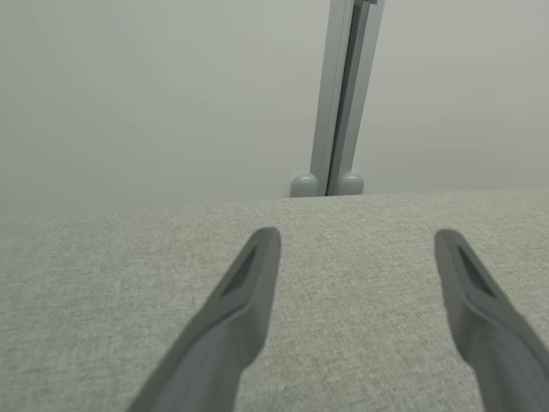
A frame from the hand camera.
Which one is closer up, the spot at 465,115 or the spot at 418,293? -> the spot at 418,293
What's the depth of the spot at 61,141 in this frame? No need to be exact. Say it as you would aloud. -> fifty-one centimetres
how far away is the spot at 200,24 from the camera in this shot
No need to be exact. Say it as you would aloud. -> forty-seven centimetres
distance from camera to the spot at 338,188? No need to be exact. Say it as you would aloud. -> sixty centimetres
